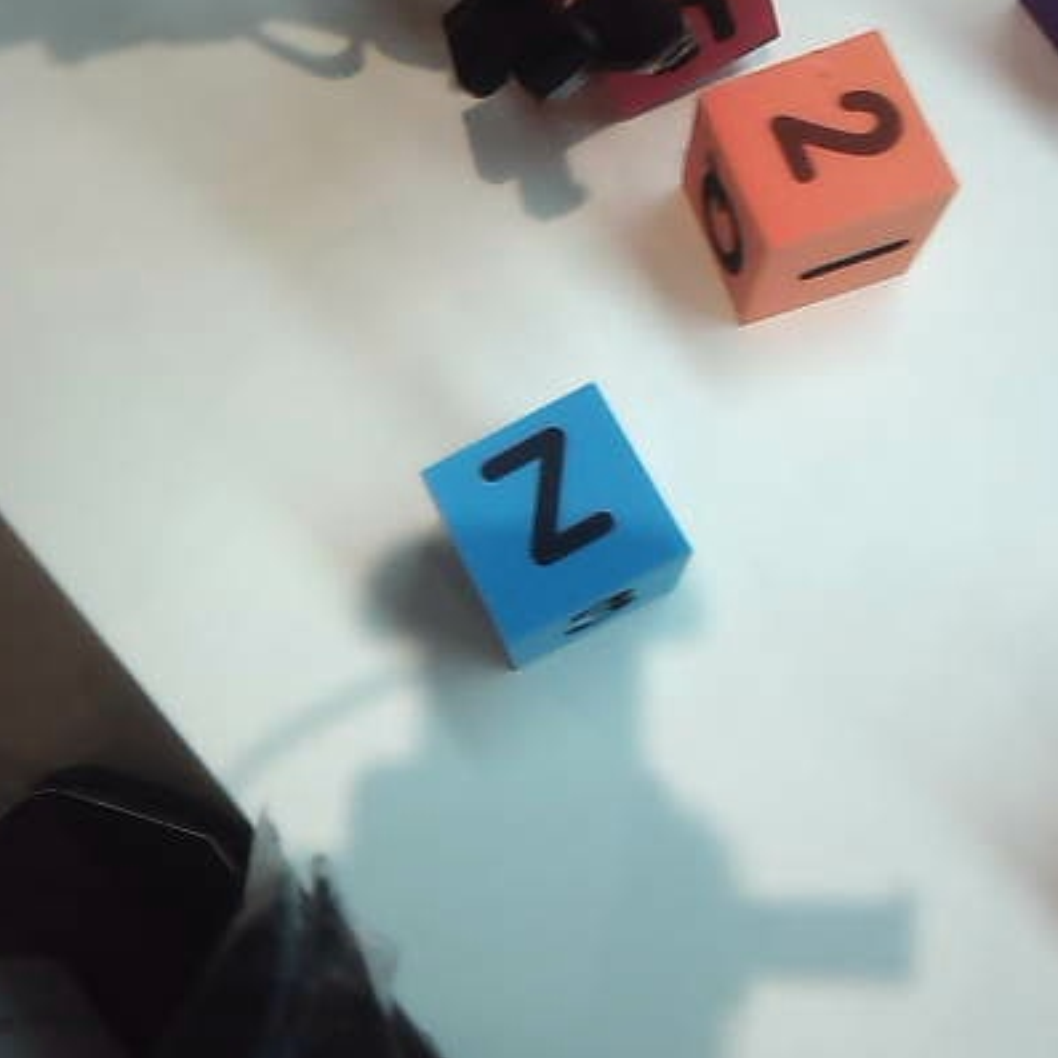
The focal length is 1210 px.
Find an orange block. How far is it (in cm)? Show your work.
Location: (819, 185)
Endpoints: (699, 217), (933, 136)
Size in pixels = √((933 − 699)² + (217 − 136)²) = 248 px
Actual size ≈ 6.5 cm
Distance = focal length × actual size / size in pixels = 1210 × 6.5 / 248 = 31.7 cm
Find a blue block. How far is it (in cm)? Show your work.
Location: (566, 534)
Endpoints: (469, 569), (647, 477)
Size in pixels = √((647 − 469)² + (569 − 477)²) = 200 px
Actual size ≈ 4.9 cm
Distance = focal length × actual size / size in pixels = 1210 × 4.9 / 200 = 29.6 cm
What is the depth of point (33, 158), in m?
0.403
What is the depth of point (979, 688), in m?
0.319
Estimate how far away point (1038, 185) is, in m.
0.358
